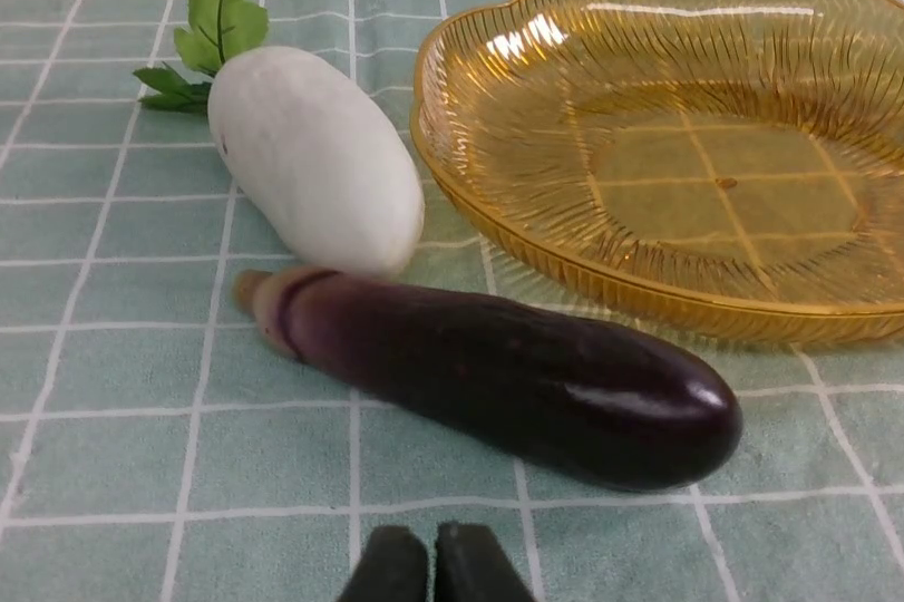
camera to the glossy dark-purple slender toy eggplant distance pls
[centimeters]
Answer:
Approximately 25.1 centimeters.
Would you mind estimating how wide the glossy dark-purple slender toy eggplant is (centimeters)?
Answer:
Approximately 3.8 centimeters.
